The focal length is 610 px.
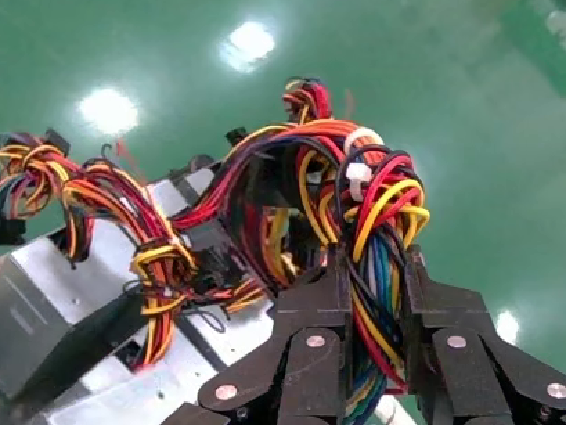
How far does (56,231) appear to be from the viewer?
0.454 metres

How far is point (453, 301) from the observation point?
0.126m

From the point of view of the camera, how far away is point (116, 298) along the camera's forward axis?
453 millimetres

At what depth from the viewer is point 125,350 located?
17.64 inches

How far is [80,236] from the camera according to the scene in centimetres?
45.0

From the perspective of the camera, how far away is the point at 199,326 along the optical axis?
0.463 meters

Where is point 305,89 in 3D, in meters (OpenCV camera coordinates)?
(0.022, -0.112, 0.566)

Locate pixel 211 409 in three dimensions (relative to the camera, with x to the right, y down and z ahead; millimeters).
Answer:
(-11, 32, 96)

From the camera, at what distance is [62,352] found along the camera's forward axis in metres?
0.468

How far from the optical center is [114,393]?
1.310 ft

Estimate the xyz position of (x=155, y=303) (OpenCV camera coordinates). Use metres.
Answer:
(-0.088, 0.064, 0.426)

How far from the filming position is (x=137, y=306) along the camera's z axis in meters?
0.499
